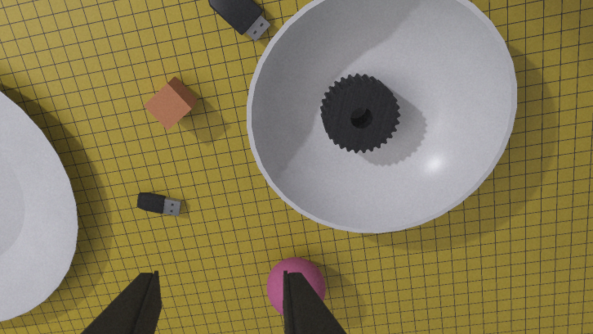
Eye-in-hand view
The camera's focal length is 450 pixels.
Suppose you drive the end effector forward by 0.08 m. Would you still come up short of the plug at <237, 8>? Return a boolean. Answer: True
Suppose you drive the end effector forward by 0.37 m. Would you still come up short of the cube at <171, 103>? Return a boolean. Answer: False
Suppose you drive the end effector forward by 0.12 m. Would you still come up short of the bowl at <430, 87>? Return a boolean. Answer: True
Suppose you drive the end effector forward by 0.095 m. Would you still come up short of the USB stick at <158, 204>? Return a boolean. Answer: True
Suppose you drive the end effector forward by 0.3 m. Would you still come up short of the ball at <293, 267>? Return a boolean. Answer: False
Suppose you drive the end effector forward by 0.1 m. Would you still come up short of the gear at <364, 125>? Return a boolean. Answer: True
